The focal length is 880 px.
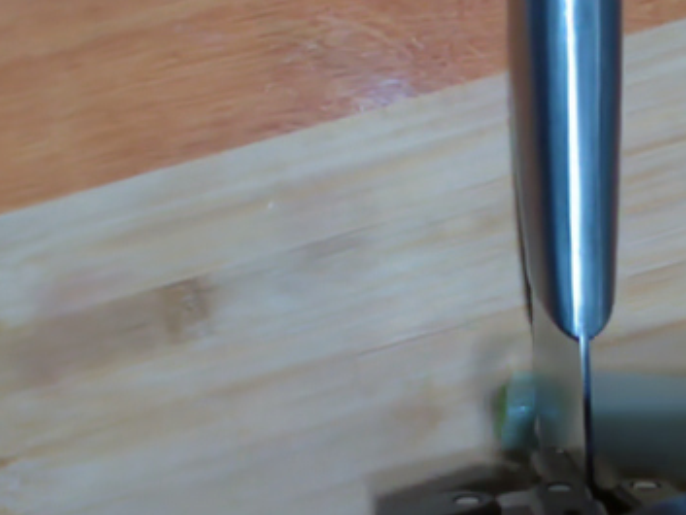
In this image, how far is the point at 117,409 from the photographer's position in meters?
0.286

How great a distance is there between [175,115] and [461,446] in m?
0.147

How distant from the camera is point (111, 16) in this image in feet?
1.022

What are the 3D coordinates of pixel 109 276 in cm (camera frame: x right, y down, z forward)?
(-7.4, 0.6, 28.9)

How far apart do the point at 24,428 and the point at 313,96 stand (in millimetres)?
142

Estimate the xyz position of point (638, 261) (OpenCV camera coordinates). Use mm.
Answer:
(94, 1, 273)

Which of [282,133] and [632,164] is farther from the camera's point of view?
[282,133]

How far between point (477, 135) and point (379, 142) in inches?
1.25

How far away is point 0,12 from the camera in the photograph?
1.036 ft

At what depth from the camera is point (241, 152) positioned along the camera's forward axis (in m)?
0.288

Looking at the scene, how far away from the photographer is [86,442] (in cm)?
28.6

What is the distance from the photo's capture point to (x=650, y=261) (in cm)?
27.2

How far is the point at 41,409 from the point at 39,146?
0.293ft

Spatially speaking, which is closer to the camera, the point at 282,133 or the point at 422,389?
the point at 422,389

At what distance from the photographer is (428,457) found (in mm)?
275

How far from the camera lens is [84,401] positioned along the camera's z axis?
11.29 inches

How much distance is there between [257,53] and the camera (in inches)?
12.02

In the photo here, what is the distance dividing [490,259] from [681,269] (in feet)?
0.198

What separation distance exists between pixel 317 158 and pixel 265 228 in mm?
28

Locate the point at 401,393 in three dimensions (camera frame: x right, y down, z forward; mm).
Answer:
(19, 43, 278)
